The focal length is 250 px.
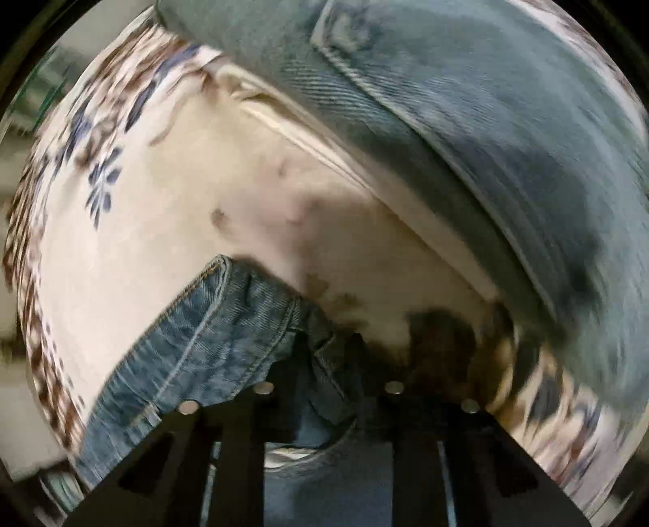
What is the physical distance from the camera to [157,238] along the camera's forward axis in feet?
0.487

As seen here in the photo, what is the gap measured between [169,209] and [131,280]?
6.6cm

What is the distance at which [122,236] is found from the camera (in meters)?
0.150

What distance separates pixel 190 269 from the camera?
0.145 meters

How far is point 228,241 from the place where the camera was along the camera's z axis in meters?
0.143

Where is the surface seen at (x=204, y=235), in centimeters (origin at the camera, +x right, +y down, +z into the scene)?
(-8.0, -2.4, 14.5)

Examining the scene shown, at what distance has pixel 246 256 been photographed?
0.462 feet

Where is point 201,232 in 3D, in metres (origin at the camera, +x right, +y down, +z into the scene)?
(-0.083, -0.026, 0.146)

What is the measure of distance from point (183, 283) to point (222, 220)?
1.98 inches

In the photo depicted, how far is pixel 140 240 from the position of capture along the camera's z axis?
0.491 ft

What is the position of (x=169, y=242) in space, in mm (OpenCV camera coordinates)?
(-111, -21, 148)

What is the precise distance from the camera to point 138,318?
149 mm

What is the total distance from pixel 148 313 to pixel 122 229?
0.076 meters

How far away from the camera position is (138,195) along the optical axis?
0.151m

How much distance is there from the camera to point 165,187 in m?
0.149

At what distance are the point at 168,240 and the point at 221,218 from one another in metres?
0.047
